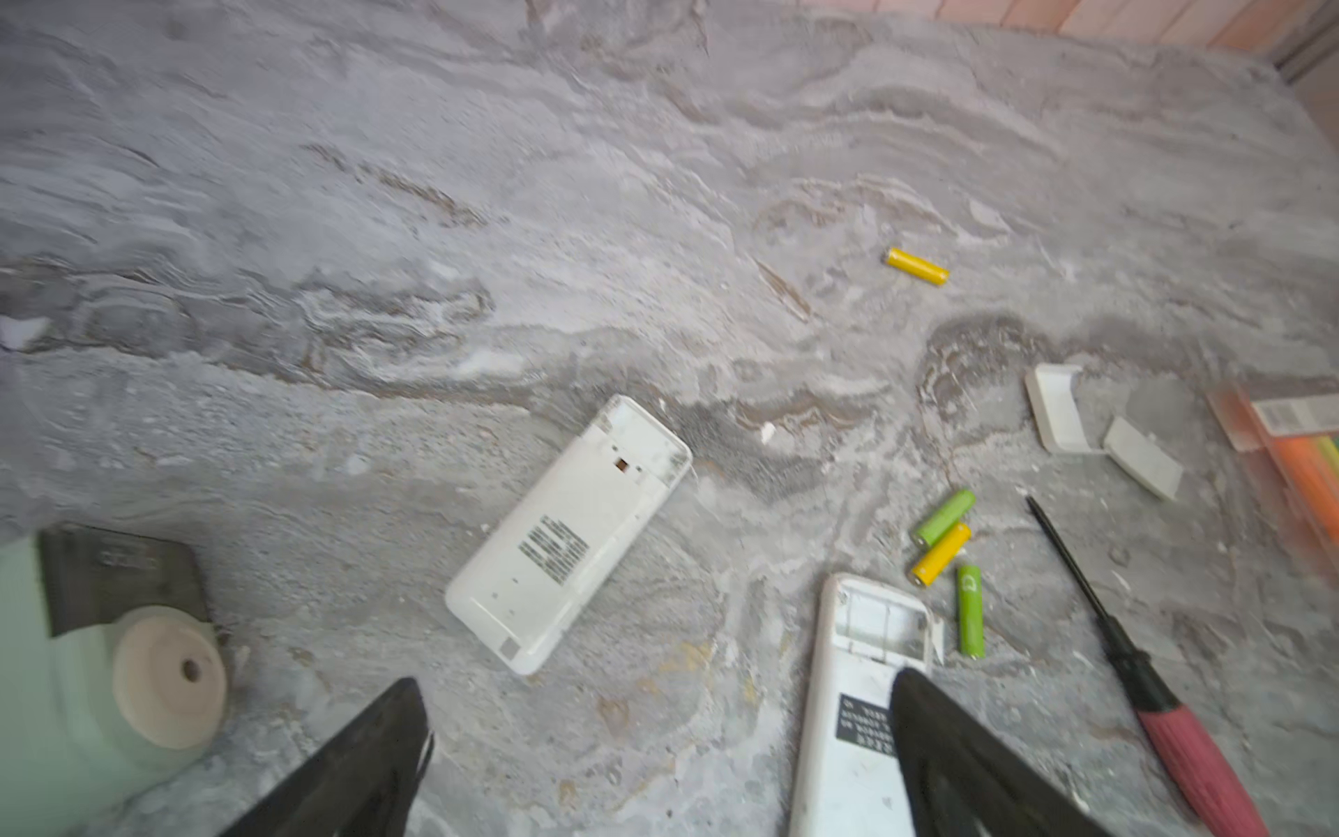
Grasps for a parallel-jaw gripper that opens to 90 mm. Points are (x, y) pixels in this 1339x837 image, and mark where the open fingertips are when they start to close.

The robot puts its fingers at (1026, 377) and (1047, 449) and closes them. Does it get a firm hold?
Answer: No

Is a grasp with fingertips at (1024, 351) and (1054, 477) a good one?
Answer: Yes

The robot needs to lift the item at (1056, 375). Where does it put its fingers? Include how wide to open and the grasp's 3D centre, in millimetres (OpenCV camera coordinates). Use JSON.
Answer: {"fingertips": [[1041, 357], [1063, 471]], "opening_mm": 74, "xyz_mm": [252, -12, 298]}

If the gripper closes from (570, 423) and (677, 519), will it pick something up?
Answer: Yes

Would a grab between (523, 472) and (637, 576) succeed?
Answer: Yes

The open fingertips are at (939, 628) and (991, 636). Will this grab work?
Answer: Yes

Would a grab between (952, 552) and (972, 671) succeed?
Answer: No

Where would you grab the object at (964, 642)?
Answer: [[935, 606], [991, 613]]

